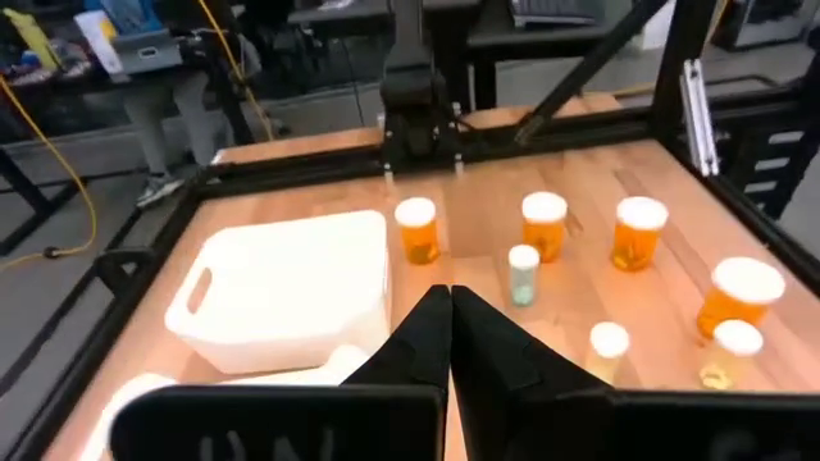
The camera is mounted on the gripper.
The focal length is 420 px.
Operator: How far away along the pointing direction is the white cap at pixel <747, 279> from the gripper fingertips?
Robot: 19.8 centimetres
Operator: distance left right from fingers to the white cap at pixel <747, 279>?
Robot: right: 25.4 centimetres
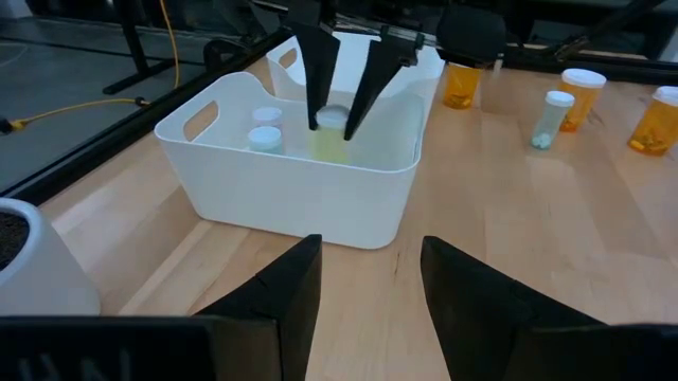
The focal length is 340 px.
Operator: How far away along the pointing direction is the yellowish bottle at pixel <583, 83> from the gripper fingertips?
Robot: 31.6 centimetres
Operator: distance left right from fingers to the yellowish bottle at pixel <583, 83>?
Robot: right: 26.6 centimetres
